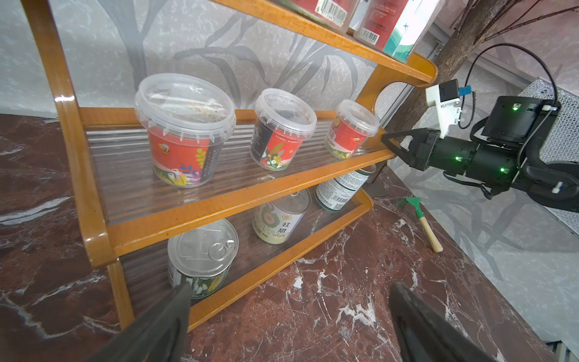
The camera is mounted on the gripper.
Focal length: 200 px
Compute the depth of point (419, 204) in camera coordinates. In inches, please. 24.8 inches.
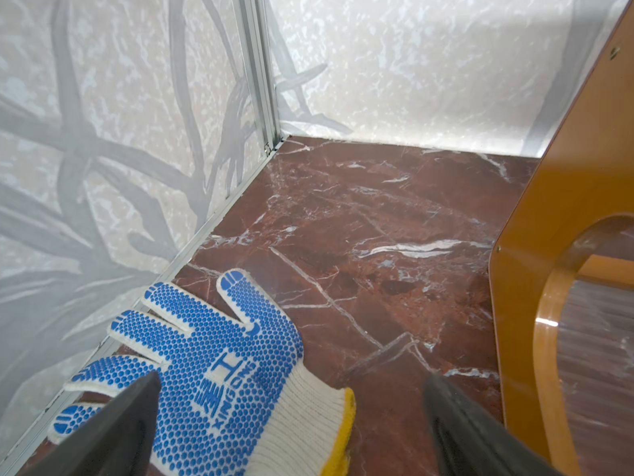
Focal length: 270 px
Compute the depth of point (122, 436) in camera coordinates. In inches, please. 2.8 inches.
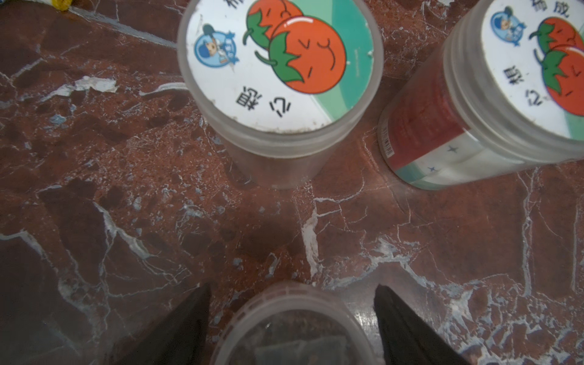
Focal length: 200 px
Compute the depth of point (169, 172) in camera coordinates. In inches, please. 6.0 inches.
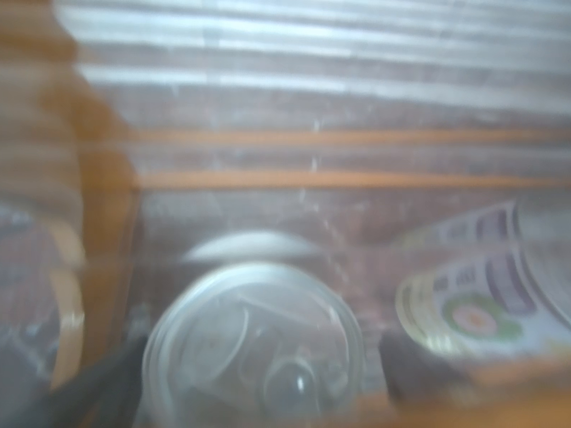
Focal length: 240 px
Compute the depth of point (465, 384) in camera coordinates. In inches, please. 6.6 inches.
